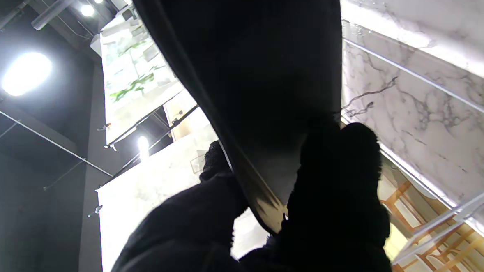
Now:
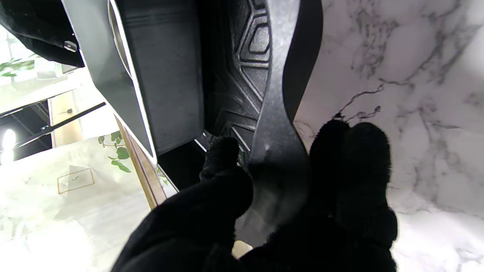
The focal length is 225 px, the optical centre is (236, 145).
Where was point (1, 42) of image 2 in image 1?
[129, 65]
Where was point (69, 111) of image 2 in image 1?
[180, 112]
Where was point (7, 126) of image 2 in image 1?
[139, 134]
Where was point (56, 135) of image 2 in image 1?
[175, 133]
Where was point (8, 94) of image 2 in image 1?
[142, 103]
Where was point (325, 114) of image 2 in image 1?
out of view
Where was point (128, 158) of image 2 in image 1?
hidden
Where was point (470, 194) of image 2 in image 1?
out of view
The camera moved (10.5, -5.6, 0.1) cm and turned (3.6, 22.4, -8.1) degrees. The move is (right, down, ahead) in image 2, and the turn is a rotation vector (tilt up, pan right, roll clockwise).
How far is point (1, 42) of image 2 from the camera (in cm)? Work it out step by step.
Same point in image 1: (129, 65)
Lens distortion: too large to triangulate
Estimated depth ≈ 157.0 cm
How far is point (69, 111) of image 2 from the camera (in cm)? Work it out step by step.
Same point in image 1: (180, 112)
Lens distortion: small
Corrected for the turn = (180, 112) rotated by (-3.6, -22.4, 8.1) degrees = (78, 105)
Parallax in x = 78 - 69 = 9 px, too small to triangulate
Estimated depth ≈ 250.8 cm
